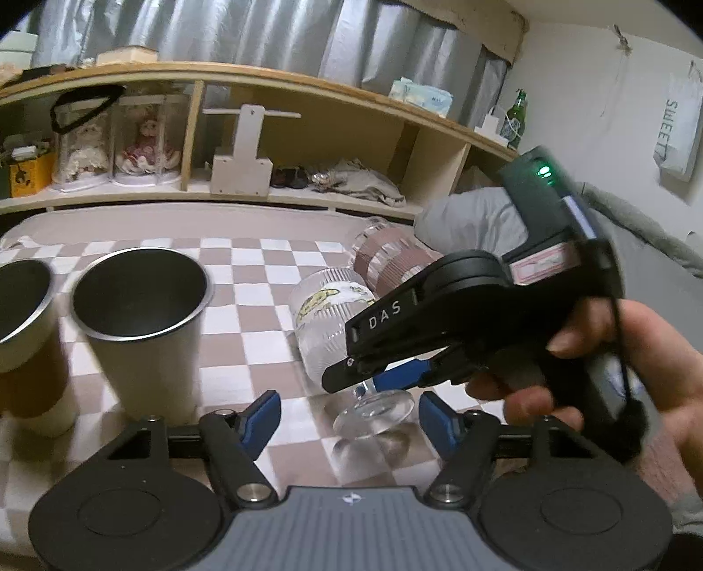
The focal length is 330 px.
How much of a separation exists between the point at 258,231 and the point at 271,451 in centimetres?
42.1

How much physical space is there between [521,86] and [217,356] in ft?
4.384

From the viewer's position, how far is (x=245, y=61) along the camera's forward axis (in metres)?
0.677

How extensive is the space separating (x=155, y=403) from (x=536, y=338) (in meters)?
0.200

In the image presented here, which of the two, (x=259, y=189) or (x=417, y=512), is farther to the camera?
(x=259, y=189)

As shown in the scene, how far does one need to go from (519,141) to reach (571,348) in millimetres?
1185

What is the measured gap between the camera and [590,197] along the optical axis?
64.8 cm

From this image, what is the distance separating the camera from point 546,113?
81.8cm

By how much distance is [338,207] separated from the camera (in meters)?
0.759

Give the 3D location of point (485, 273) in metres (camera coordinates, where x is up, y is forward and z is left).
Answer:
(0.017, 0.110, -0.049)

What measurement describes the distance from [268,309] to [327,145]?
2.469ft

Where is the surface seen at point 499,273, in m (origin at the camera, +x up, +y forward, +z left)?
(0.017, 0.112, -0.055)

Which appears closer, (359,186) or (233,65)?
(233,65)

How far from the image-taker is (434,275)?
119 millimetres

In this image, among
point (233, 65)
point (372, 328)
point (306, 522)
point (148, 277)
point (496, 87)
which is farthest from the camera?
point (496, 87)

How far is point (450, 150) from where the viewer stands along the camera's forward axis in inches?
32.31

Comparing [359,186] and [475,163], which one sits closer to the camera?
[359,186]

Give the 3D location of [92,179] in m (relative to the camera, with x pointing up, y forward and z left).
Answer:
(0.325, 0.530, 0.597)

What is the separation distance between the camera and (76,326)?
112mm

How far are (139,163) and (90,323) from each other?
2.090 feet

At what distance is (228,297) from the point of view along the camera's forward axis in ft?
1.030

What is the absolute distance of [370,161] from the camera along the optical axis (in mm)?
960

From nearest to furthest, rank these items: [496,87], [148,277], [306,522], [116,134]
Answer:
[306,522], [148,277], [116,134], [496,87]
